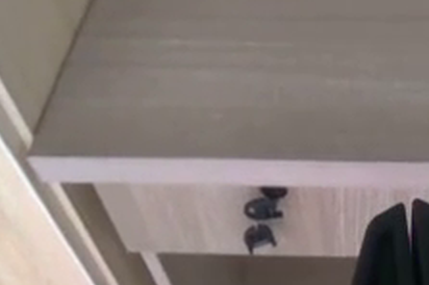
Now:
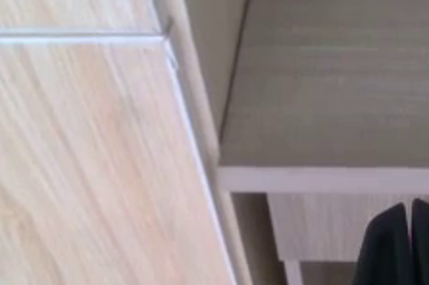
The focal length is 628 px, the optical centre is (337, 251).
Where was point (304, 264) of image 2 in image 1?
[162, 256]
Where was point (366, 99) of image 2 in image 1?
[187, 91]
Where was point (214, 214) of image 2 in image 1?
[41, 204]
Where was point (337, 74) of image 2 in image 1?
[165, 66]
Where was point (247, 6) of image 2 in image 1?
[91, 0]
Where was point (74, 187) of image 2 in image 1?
out of view
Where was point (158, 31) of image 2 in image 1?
out of view
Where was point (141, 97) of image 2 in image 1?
out of view
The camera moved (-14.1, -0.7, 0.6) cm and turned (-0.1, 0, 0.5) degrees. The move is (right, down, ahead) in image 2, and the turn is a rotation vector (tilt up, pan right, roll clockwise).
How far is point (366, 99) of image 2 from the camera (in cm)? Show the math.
Same point in image 1: (187, 91)
Lens distortion: small
Corrected for the turn = (187, 91) rotated by (0.1, 0, -0.5) degrees = (186, 91)
Shift in x = 186 − 366 = -180 px
Pixels from centre = 186 − 337 = -151 px
Depth = (focal length × move right − pixels from centre × move ahead) ÷ shift = (628 × (-14.1) − (-151) × 0.6) ÷ (-180) = (-8854.8 − (-90.6)) ÷ (-180) = -8764.2 ÷ (-180) = 48.7 cm
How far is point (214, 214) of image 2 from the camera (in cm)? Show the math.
Same point in image 1: (41, 204)
Lens distortion: small
Corrected for the turn = (41, 204) rotated by (0.1, 0, -0.5) degrees = (41, 205)
Shift in x = 41 − 214 = -173 px
Pixels from centre = 41 − 337 = -296 px
Depth = (focal length × move right − pixels from centre × move ahead) ÷ shift = (628 × (-14.1) − (-296) × 0.6) ÷ (-173) = (-8854.8 − (-177.6)) ÷ (-173) = -8677.2 ÷ (-173) = 50.2 cm
